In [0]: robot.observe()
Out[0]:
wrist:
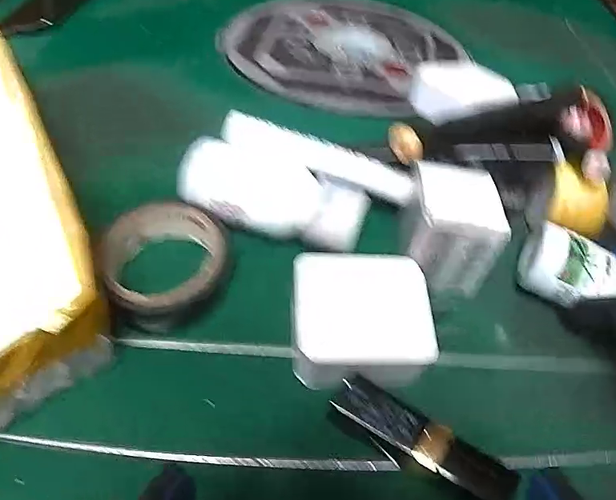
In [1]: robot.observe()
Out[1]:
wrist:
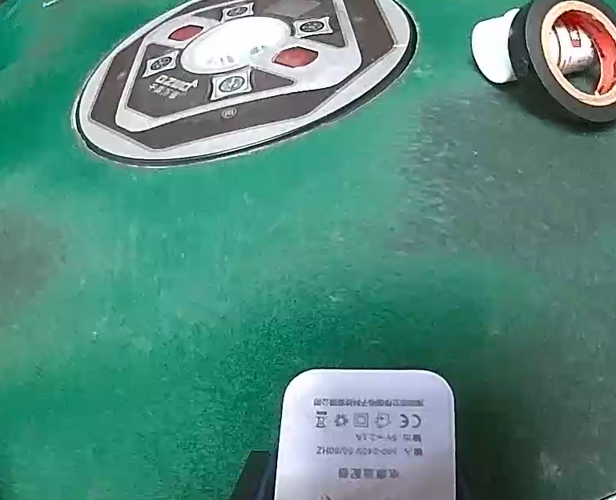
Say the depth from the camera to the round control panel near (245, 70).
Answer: About 24.2 cm.
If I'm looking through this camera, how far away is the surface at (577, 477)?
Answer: About 10.8 cm.
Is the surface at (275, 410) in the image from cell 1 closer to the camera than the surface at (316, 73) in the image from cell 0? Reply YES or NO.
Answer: YES.
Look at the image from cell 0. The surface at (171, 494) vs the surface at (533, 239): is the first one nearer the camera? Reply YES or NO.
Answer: YES.
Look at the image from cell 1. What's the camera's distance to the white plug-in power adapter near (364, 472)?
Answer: About 9.6 cm.
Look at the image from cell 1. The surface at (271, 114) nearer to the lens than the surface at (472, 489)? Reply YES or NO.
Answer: NO.
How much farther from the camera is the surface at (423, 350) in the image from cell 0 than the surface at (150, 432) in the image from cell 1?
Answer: 3.1 cm.
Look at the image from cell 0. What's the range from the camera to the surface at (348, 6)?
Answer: About 40.8 cm.
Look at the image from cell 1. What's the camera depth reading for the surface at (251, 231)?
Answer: About 17.6 cm.
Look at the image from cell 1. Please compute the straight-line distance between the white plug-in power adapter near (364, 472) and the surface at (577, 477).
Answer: About 6.4 cm.
